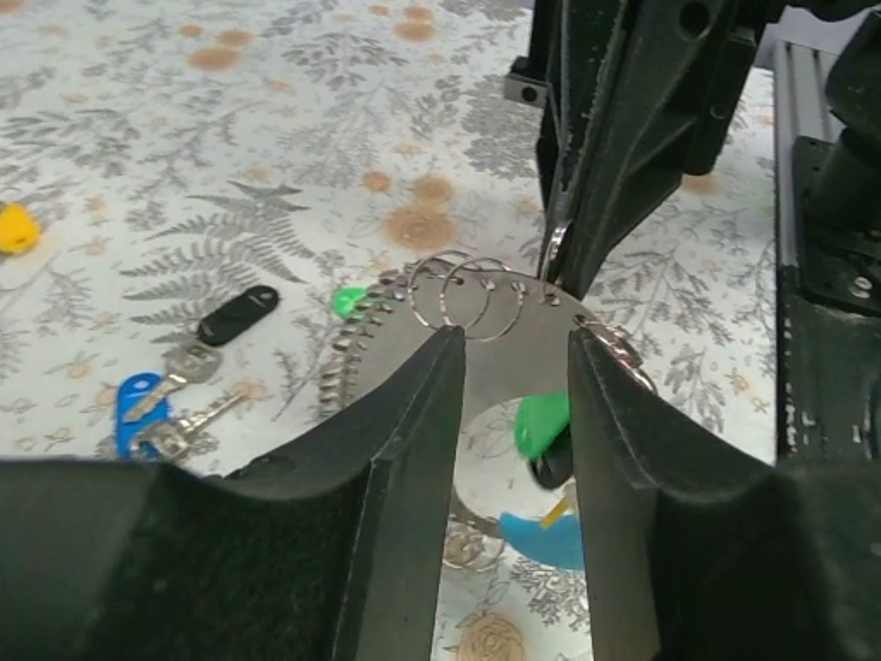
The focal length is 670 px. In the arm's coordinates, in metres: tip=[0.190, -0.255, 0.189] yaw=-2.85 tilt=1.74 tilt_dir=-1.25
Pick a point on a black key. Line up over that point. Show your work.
Black key: at (258, 300)
Spot straight below the gripper: (458, 638)
Error right in the image ≈ -0.124 m
Error up in the image ≈ 0.164 m
Image right, in the arm's axes = (cos(yaw), sin(yaw)) = (cos(-2.85), sin(-2.85)) = (-0.958, -0.287)
Image up, in the arm's axes = (-sin(yaw), cos(yaw)) = (0.287, -0.958)
Move = error right × image right + error up × image up = -0.124 × (-0.958, -0.287) + 0.164 × (0.287, -0.958) = (0.166, -0.122) m
Goal = tip + move = (0.190, -0.255) + (0.166, -0.122) = (0.356, -0.377) m
Distance to move = √(0.166² + (-0.122)²) = 0.206 m
Lined up to begin with (within 0.02 m)? 0.206 ≥ 0.02, so no
